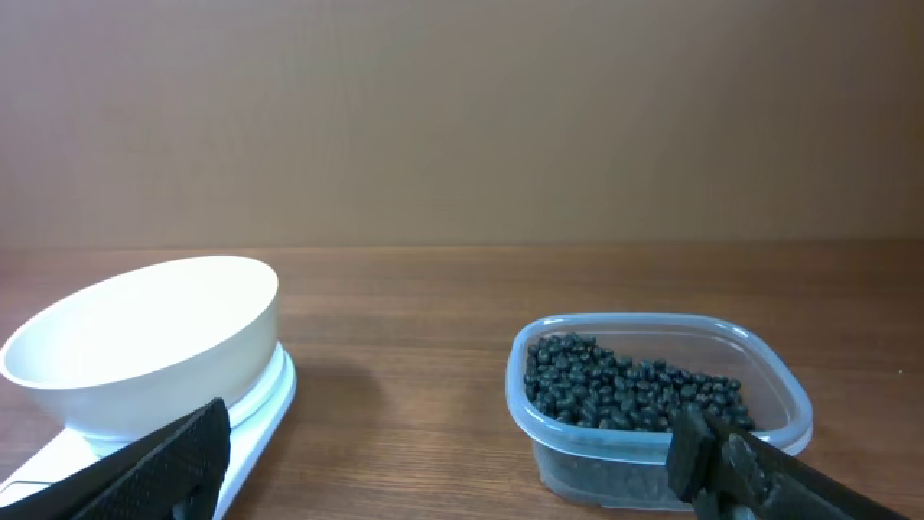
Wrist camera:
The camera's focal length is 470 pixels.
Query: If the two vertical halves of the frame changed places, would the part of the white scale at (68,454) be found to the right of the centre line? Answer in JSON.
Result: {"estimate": "yes"}
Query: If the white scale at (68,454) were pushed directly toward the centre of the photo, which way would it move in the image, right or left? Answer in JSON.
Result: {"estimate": "right"}
